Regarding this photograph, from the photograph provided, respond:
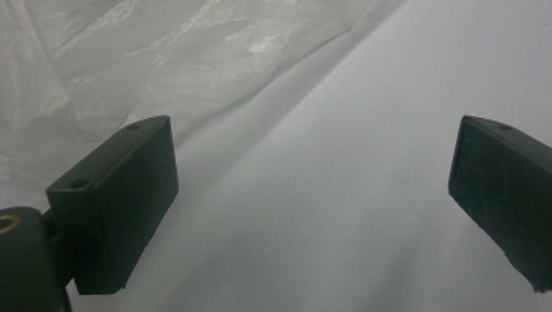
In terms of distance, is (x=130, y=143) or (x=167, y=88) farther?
(x=167, y=88)

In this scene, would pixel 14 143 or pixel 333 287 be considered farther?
pixel 14 143

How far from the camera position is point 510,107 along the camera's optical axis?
0.140 meters

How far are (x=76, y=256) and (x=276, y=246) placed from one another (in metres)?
0.059

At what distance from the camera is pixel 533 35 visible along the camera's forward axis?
6.61 inches

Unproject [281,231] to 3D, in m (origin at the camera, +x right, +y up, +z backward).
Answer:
(0.002, -0.025, -0.114)

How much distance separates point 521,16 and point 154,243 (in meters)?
0.214

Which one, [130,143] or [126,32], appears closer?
[130,143]

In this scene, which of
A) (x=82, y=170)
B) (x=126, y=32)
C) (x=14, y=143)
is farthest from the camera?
(x=126, y=32)

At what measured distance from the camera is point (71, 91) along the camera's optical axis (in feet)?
0.523

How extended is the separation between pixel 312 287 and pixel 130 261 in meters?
0.053

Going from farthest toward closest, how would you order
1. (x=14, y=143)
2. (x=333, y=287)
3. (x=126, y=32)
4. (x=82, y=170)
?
(x=126, y=32) > (x=14, y=143) > (x=333, y=287) > (x=82, y=170)

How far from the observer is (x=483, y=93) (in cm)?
14.6

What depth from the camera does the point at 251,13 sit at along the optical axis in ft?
0.620

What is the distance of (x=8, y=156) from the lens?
136mm

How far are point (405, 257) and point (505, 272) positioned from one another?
31mm

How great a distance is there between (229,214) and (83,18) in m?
0.156

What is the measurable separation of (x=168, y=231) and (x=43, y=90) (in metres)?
0.099

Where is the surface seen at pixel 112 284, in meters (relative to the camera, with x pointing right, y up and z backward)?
(-0.033, -0.026, -0.072)

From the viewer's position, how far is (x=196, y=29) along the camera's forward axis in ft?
0.597

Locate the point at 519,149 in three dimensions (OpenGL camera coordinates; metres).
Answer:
(0.054, 0.001, -0.072)

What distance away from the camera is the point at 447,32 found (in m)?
0.172

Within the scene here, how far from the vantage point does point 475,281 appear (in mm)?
101
